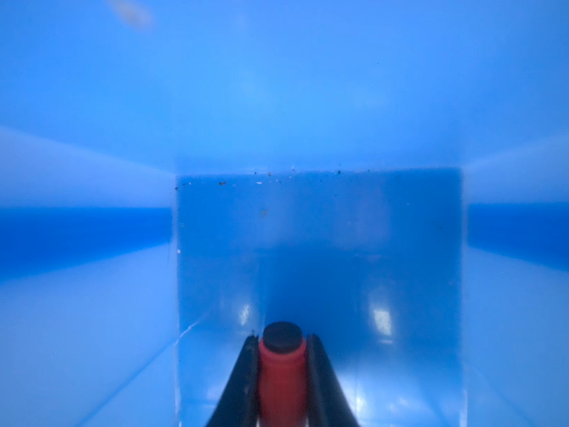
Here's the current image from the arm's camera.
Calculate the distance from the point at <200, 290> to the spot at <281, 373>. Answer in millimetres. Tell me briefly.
Approximately 57 millimeters.
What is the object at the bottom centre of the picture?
It is a red cylindrical object with a black end.
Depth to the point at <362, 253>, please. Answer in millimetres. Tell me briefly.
About 101 millimeters.
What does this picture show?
It shows a view down into a blue bin with small specks of debris along its floor, and a red cylindrical object with a black end between two dark gripper fingers in the foreground.
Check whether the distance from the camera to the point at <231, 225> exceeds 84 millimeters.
Yes.
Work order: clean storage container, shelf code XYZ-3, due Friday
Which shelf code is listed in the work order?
The shelf code listed is XYZ-3.
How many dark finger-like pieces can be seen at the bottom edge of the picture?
There are two dark finger-like pieces.
